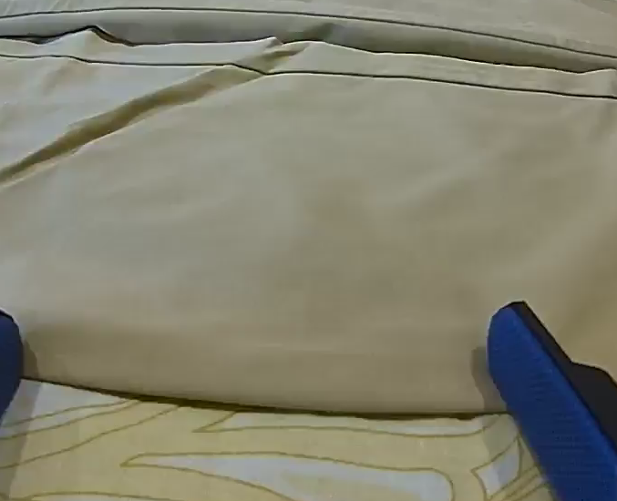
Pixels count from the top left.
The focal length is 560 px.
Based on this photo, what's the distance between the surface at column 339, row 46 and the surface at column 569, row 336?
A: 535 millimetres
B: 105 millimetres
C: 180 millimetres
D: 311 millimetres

C

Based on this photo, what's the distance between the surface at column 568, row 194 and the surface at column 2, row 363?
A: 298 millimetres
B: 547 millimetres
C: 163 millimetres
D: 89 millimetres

C

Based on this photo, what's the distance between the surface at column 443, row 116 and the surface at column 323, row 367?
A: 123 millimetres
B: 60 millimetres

A

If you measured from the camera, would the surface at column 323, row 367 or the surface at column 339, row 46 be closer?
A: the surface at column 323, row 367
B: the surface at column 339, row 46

A

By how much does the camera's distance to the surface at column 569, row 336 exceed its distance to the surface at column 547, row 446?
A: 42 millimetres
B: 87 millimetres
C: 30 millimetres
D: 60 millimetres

C

